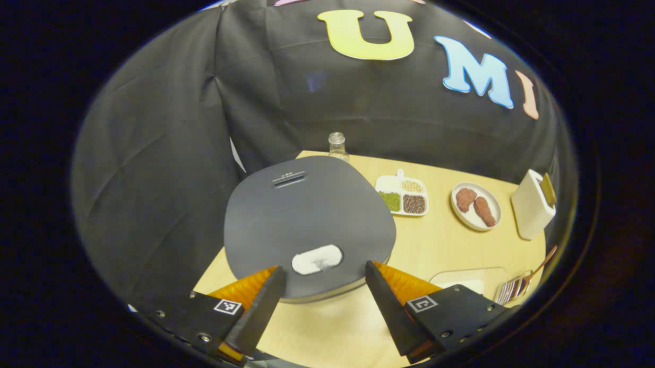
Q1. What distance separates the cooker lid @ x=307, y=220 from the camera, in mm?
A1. 190mm

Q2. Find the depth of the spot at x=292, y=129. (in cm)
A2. 68.6cm

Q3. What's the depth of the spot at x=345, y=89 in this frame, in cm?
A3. 52.0cm

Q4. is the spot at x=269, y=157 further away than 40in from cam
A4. no

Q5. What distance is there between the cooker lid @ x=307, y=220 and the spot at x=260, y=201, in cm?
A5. 7.9cm

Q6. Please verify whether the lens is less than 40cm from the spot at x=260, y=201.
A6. yes

